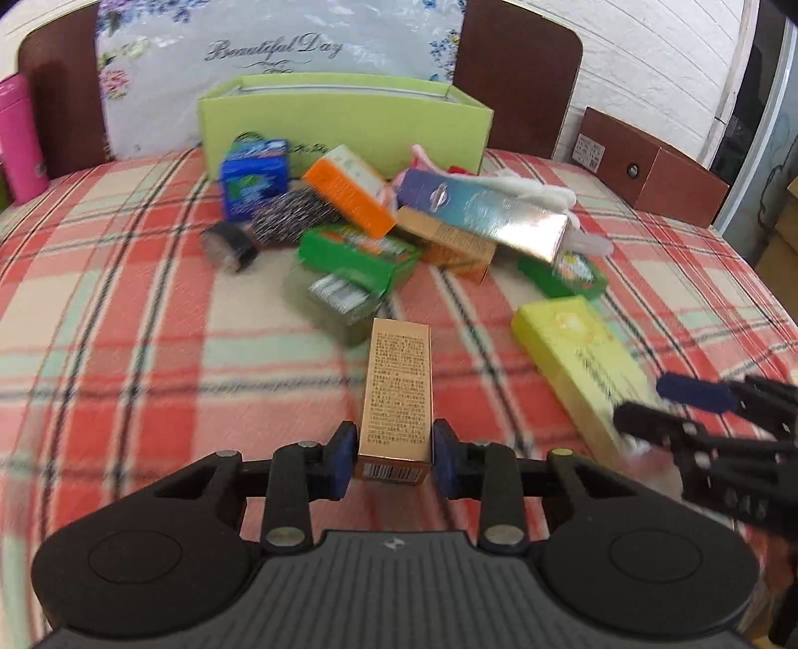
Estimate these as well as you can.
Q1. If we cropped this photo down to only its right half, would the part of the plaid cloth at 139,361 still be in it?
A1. No

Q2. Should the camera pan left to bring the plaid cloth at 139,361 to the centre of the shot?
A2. Yes

